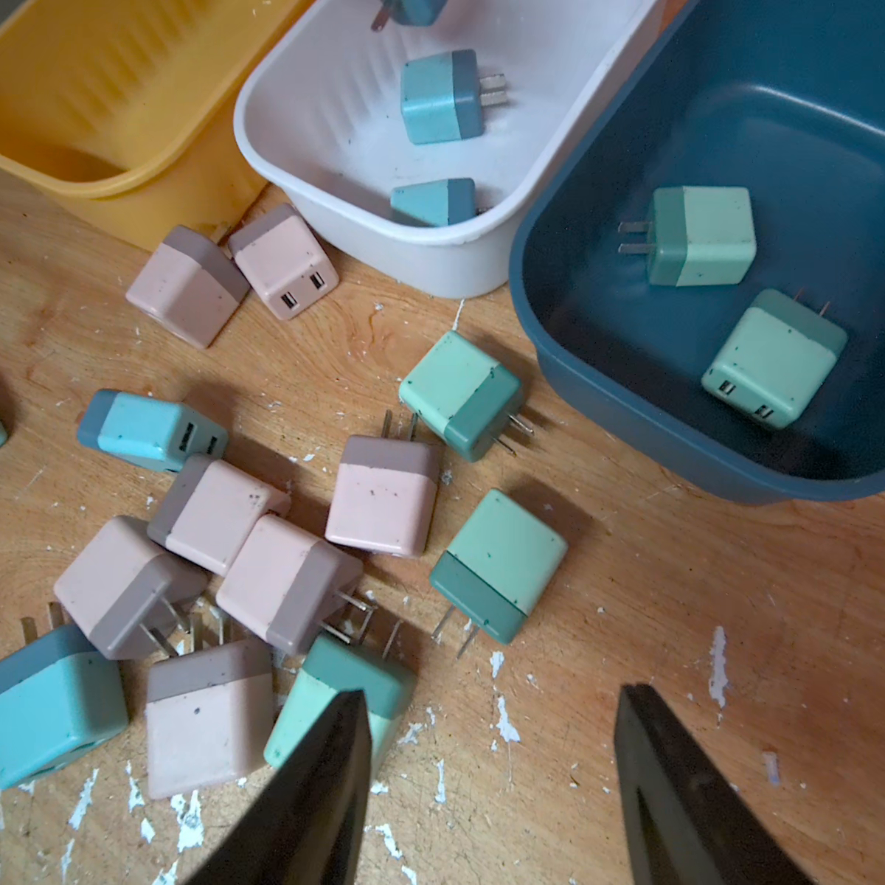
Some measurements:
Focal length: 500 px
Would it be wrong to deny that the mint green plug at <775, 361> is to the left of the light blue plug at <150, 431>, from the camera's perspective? no
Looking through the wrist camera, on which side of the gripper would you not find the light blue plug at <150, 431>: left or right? right
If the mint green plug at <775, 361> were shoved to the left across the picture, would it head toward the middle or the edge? the middle
